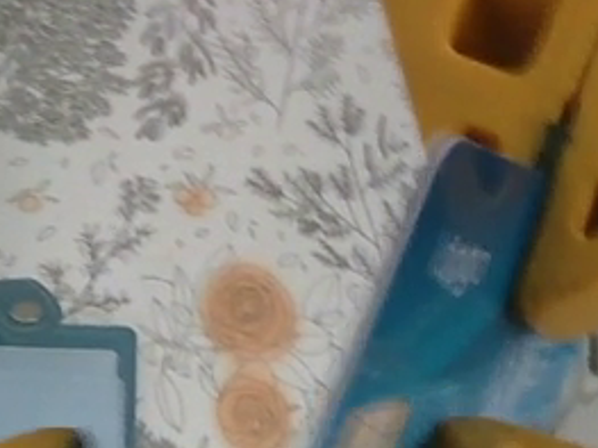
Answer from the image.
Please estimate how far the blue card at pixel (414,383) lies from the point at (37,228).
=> 10.8 in
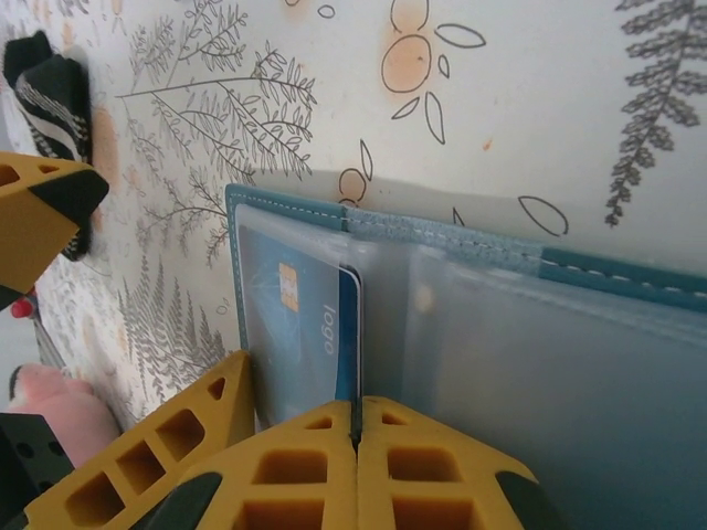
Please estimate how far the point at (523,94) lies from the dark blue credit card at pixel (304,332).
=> 2.9 in
